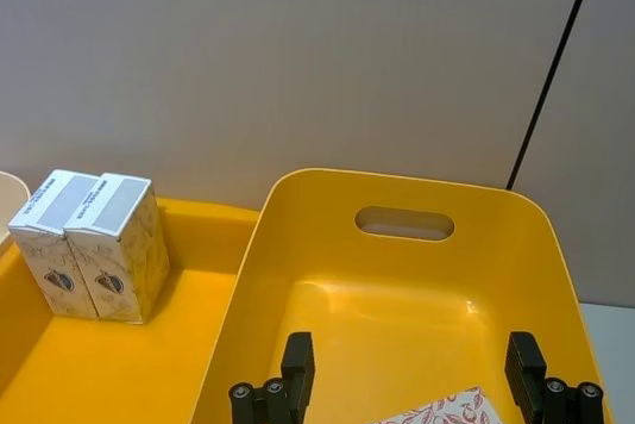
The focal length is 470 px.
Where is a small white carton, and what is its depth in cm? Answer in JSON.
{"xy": [36, 226], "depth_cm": 29.6}
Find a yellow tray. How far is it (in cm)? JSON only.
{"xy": [410, 318], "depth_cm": 40.8}
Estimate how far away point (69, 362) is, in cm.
34.1
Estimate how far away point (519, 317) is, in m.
0.366
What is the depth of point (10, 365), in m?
0.324
